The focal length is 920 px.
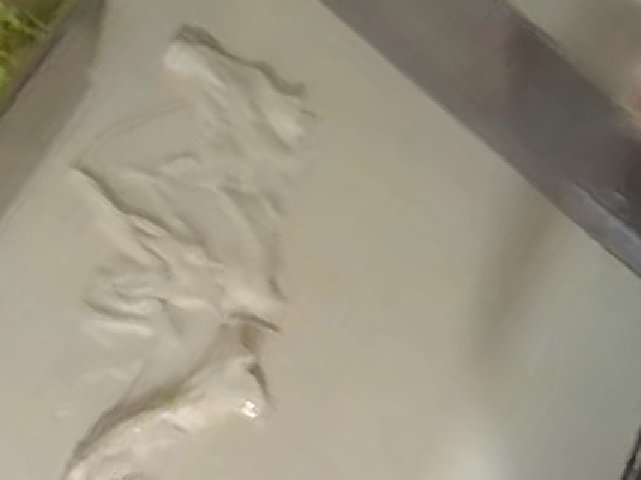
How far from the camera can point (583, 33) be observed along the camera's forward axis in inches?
29.95

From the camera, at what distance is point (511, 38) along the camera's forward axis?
2.521 feet

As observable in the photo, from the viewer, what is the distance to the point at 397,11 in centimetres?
79.1

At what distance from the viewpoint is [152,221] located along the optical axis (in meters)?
0.70

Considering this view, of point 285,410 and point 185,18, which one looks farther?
point 185,18

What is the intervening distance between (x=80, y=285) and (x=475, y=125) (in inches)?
13.16

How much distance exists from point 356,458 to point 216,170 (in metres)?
0.24

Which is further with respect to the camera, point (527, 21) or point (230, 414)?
point (527, 21)

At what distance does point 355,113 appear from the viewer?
74.5cm

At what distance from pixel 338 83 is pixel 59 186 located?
235 millimetres

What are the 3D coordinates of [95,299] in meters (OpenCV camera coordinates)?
(-0.163, 0.043, 0.673)

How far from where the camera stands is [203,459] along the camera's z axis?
632mm

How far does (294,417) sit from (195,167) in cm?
20.6

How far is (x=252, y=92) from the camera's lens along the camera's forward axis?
734mm

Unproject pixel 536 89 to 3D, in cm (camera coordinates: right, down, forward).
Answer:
(17.7, -12.3, 74.3)

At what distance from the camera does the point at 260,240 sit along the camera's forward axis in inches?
27.00

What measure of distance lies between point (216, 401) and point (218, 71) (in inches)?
10.57

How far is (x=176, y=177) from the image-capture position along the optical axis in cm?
70.9

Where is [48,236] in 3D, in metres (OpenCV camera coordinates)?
(-0.202, -0.003, 0.690)

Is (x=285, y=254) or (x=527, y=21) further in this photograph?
(x=527, y=21)

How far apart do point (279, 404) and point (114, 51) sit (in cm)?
31.7
